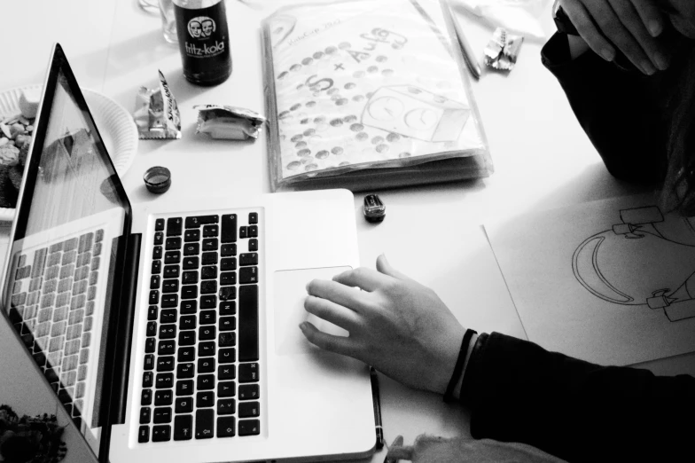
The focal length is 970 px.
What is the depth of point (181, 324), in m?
1.11
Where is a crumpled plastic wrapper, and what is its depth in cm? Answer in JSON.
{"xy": [228, 121], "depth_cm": 132.7}
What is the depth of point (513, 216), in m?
1.24
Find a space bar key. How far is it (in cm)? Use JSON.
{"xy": [248, 323], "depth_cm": 111.4}
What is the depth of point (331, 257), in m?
1.18
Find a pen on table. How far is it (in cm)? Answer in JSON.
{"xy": [377, 407], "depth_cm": 106.0}
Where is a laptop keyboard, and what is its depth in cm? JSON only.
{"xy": [202, 331], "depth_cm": 110.7}
